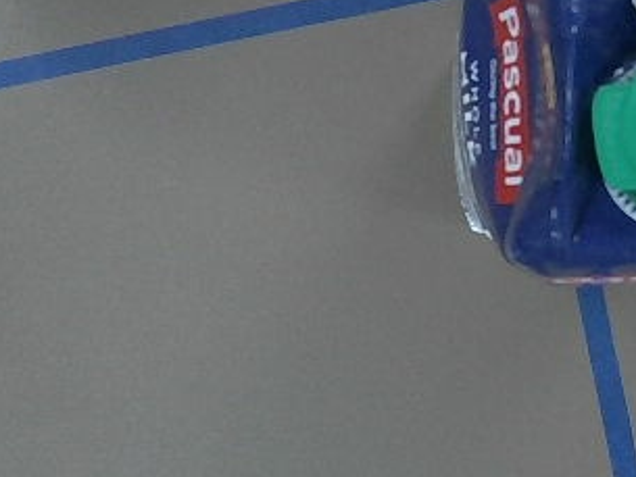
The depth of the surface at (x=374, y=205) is 365 mm.
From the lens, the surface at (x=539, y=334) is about 358 mm away.
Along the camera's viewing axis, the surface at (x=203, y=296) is 375 mm out.
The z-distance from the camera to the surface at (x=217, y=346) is 375 mm.
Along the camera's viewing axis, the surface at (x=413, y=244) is 363 mm out.
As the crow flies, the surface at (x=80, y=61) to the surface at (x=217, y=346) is 120 mm.
